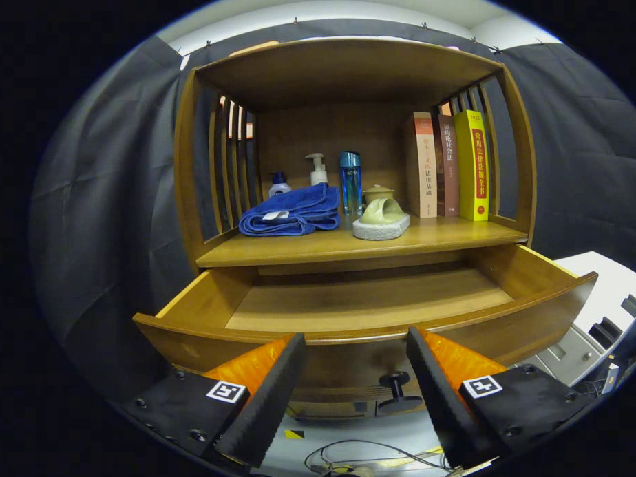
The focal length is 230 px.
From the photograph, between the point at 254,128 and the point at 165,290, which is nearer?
the point at 254,128

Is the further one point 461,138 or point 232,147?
point 232,147

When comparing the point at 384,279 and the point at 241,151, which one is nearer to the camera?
the point at 384,279

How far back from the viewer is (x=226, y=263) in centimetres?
31.8

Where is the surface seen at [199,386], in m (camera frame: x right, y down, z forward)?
(-0.053, 0.067, 0.062)

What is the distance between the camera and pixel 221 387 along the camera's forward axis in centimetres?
6.5

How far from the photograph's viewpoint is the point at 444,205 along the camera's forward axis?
44.8 centimetres

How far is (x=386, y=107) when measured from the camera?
21.18 inches

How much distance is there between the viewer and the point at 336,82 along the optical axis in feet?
1.32

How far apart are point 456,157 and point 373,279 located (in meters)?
0.37

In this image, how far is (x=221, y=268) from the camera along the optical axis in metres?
0.36

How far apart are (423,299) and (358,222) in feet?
0.64

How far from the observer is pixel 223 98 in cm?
36.7

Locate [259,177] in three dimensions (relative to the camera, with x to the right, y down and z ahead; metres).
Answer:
(-0.174, -0.204, 0.623)

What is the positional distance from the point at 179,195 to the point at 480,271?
23.42 inches

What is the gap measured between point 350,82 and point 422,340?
572 millimetres

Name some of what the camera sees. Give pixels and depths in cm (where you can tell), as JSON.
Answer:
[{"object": "wooden drawer", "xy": [357, 330]}, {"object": "pump bottle", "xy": [317, 171], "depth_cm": 58.4}, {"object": "folded blue towel", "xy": [294, 210], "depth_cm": 41.4}, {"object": "blue bottle", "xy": [350, 179], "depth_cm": 56.2}, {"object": "small lidded jar", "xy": [378, 193]}, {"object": "small blue-capped bottle", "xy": [278, 186], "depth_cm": 59.3}]

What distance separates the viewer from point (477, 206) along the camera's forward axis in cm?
37.8
